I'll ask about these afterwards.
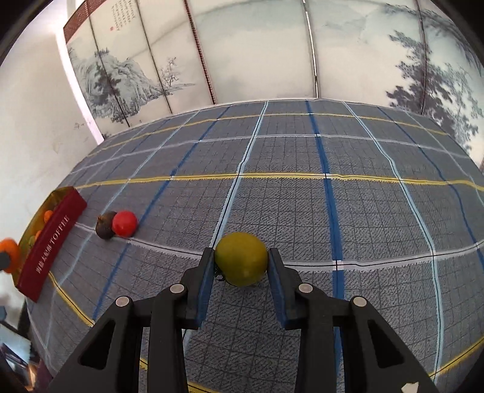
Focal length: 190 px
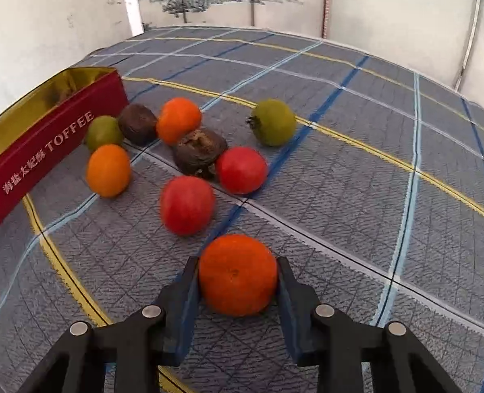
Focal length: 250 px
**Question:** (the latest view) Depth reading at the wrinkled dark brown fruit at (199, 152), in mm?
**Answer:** 161

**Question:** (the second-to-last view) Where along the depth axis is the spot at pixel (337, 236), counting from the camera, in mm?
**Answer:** 141

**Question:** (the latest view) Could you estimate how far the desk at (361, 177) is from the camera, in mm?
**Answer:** 170

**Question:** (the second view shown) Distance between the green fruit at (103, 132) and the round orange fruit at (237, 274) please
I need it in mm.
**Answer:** 163

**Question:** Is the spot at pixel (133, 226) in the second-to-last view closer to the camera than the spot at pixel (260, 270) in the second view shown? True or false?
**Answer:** False.

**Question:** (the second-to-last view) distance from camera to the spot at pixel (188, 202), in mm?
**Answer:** 210

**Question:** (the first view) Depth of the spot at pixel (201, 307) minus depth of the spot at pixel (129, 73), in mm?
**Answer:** -840

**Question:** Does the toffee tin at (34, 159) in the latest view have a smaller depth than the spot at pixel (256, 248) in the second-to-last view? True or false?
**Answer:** False.

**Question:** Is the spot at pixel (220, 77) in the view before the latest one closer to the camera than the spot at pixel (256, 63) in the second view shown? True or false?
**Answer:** False.

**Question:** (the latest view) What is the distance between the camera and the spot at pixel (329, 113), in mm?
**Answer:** 229

